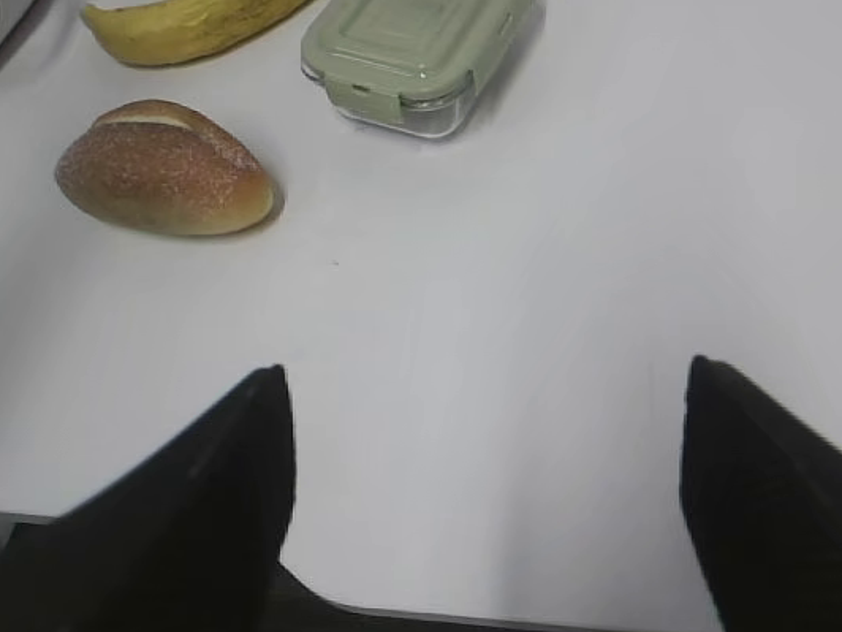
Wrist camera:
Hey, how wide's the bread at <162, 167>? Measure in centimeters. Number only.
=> 6.8
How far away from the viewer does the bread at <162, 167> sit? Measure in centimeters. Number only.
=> 38.6
